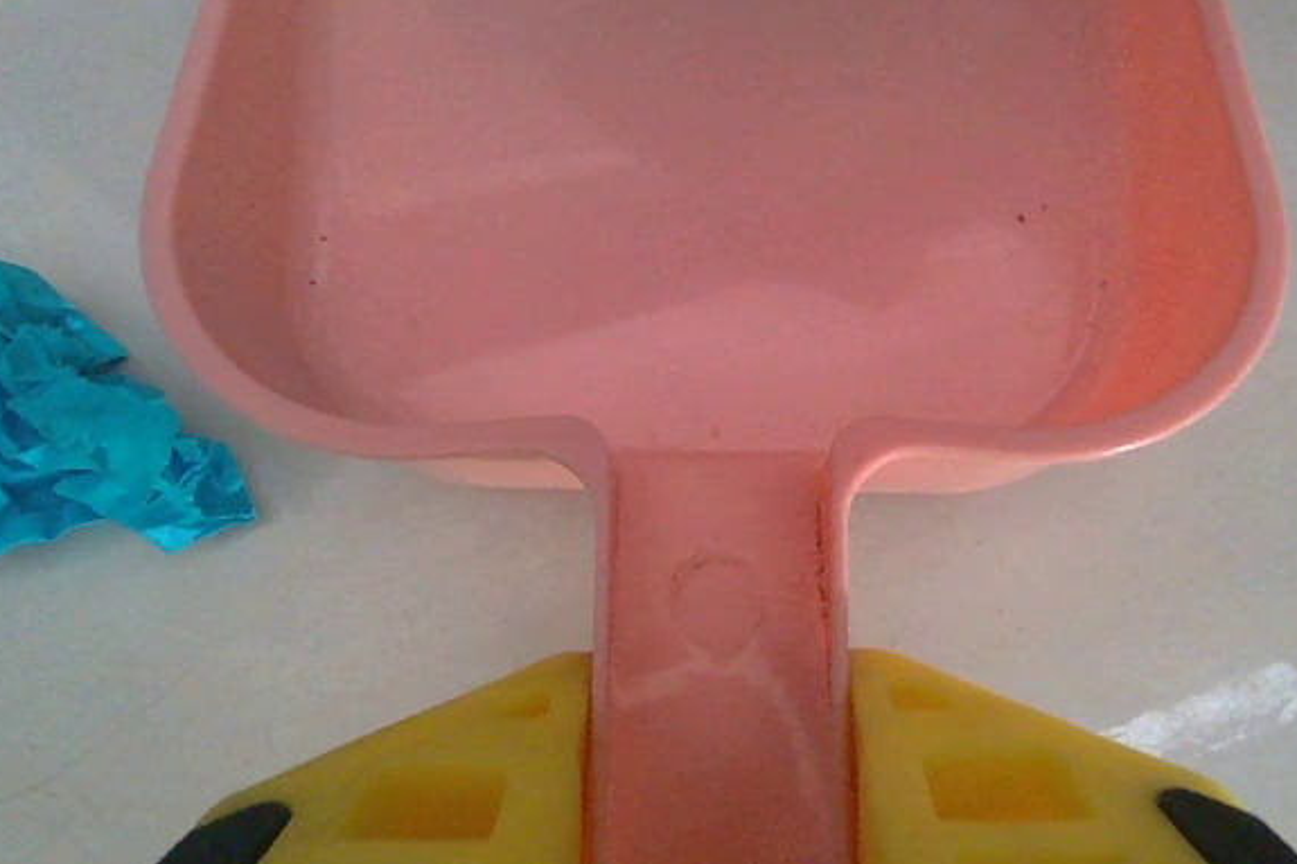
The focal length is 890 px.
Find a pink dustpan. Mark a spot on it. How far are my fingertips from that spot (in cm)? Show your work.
Where the fingertips would meet: pixel (722, 703), depth ≈ 9.4 cm
Pink dustpan: pixel (729, 181), depth ≈ 14.6 cm
Forward = object depth − fingertip depth = 14.6 − 9.4 = 5.2 cm
Right of the fingertips ≈ 0.2 cm
Down from the fingertips ≈ -6.6 cm
Straight-line distance = √(forward² + right² + down²) = √(5.2² + 0.2² + (-6.6)²) = 8.4 cm
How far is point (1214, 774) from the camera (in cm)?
13.1
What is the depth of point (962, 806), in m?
0.070
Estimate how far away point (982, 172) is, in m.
0.147
